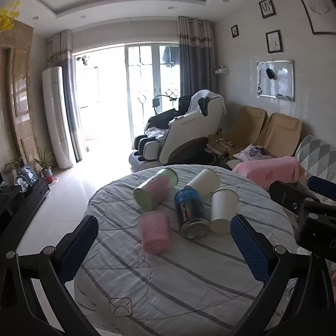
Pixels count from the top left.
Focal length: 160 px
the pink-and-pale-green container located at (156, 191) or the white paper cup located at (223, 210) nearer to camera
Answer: white paper cup
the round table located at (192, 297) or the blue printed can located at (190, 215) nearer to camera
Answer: round table
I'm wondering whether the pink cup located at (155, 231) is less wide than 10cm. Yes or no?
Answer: Yes.
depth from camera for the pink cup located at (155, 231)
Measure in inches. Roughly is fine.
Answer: 11
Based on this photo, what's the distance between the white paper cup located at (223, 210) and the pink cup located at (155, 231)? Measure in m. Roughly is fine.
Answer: 0.15
